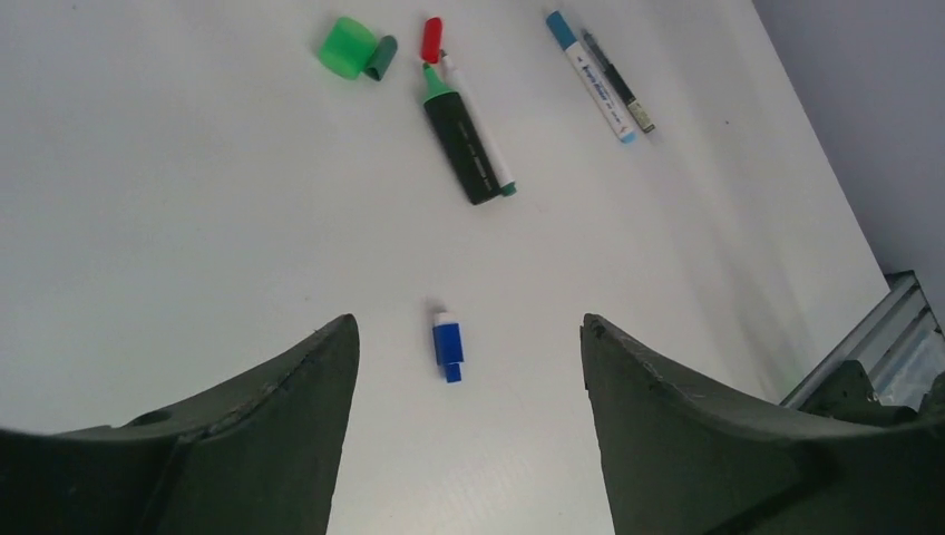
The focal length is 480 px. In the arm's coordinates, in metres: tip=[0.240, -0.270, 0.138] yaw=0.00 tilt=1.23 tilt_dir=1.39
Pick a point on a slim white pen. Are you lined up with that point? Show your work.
Slim white pen: pixel (454, 77)
Spot straight below the gripper: (361, 365)
Offset right in the image ≈ 0.046 m
Offset up in the image ≈ 0.195 m
Image right, in the arm's axes = (cos(yaw), sin(yaw)) = (cos(0.00), sin(0.00)) = (1.000, 0.000)
Image up, in the arm's axes = (-sin(yaw), cos(yaw)) = (0.000, 1.000)
Move = offset right · image right + offset up · image up = 0.046 · (1.000, 0.000) + 0.195 · (0.000, 1.000) = (0.046, 0.195) m
New position = tip + move = (0.240, -0.270) + (0.046, 0.195) = (0.286, -0.075) m
Length of the move = √(0.046² + 0.195²) = 0.200 m
Lined up (within 0.02 m)? 0.200 ≥ 0.02, so no
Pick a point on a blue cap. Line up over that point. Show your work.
Blue cap: pixel (562, 33)
Spot straight below the gripper: (361, 365)
Offset right in the image ≈ 0.141 m
Offset up in the image ≈ 0.270 m
Image right, in the arm's axes = (cos(yaw), sin(yaw)) = (cos(0.00), sin(0.00)) = (1.000, 0.000)
Image up, in the arm's axes = (-sin(yaw), cos(yaw)) = (0.000, 1.000)
Move = offset right · image right + offset up · image up = 0.141 · (1.000, 0.000) + 0.270 · (0.000, 1.000) = (0.141, 0.270) m
New position = tip + move = (0.240, -0.270) + (0.141, 0.270) = (0.381, 0.000) m
Length of the move = √(0.141² + 0.270²) = 0.305 m
Lined up to begin with (within 0.02 m)? 0.305 ≥ 0.02, so no
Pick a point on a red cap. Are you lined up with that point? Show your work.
Red cap: pixel (435, 25)
Spot straight below the gripper: (361, 365)
Offset right in the image ≈ 0.030 m
Offset up in the image ≈ 0.230 m
Image right, in the arm's axes = (cos(yaw), sin(yaw)) = (cos(0.00), sin(0.00)) = (1.000, 0.000)
Image up, in the arm's axes = (-sin(yaw), cos(yaw)) = (0.000, 1.000)
Move = offset right · image right + offset up · image up = 0.030 · (1.000, 0.000) + 0.230 · (0.000, 1.000) = (0.030, 0.230) m
New position = tip + move = (0.240, -0.270) + (0.030, 0.230) = (0.270, -0.040) m
Length of the move = √(0.030² + 0.230²) = 0.232 m
Lined up (within 0.02 m)? 0.232 ≥ 0.02, so no
